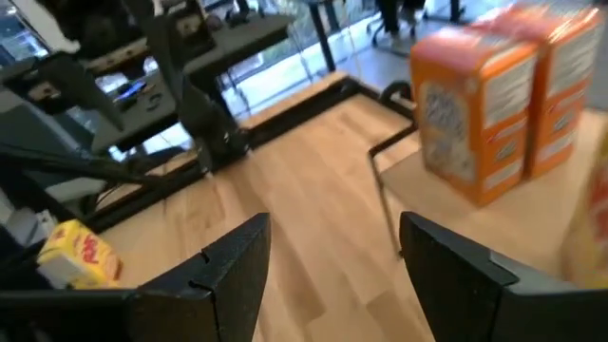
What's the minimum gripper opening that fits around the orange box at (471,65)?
0.078m
